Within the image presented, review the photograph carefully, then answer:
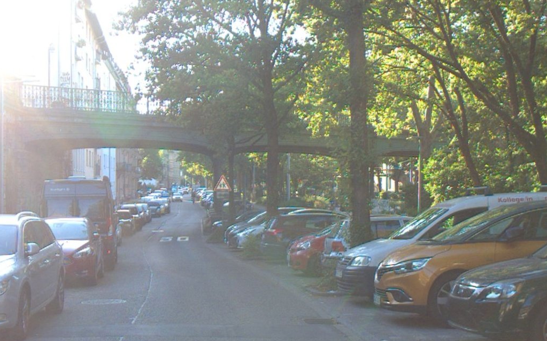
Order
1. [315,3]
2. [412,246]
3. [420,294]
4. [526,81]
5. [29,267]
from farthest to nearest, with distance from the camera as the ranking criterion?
[526,81]
[315,3]
[412,246]
[420,294]
[29,267]

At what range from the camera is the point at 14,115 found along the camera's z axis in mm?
42214

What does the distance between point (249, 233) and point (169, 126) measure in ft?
69.1

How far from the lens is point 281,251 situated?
1046 inches

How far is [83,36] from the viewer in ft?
240

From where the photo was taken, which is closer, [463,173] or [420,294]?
[420,294]

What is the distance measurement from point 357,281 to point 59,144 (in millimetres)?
40913

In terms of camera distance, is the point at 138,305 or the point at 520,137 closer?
the point at 138,305

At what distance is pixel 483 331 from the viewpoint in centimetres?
933

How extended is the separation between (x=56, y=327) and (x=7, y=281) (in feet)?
5.39

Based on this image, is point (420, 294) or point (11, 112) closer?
point (420, 294)

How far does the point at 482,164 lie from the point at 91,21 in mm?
48177

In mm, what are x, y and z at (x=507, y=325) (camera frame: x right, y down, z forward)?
(2443, 1550, 9143)

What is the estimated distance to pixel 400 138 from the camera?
62.8m

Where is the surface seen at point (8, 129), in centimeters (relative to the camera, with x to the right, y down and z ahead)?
(-1265, -185, 4072)

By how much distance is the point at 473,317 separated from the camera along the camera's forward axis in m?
9.58

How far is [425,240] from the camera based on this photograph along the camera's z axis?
12.3 m

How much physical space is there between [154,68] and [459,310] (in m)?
16.9

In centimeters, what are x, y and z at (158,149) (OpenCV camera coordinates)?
(-817, -146, 6100)

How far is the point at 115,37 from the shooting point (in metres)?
28.5

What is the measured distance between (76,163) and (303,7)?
159 feet

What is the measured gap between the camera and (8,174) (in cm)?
4208

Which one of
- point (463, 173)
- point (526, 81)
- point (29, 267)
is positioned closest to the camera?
point (29, 267)
